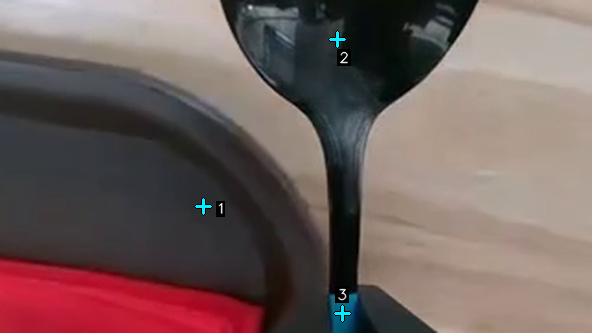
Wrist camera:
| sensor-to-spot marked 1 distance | 17.2 cm |
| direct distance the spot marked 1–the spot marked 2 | 9.2 cm |
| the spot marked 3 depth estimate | 9.1 cm |
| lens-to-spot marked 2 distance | 9.3 cm |
